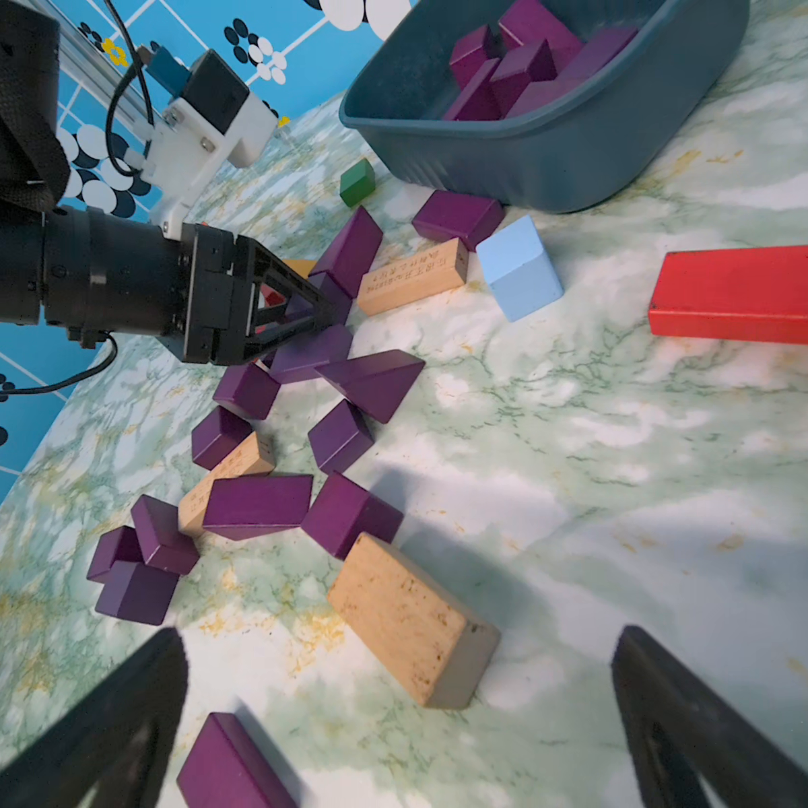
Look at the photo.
- How long does the light-blue cube located at column 520, row 276 measure from end to end in cm? No need to be exact. Digits only.
= 4
- Do you think the purple bar located at column 256, row 506 or the purple cube located at column 345, row 512 is closer to the camera?
= purple cube
- So how far away from us is the light-blue cube located at column 520, row 276 in this picture in cm? No need to be exact. Digits only.
= 21
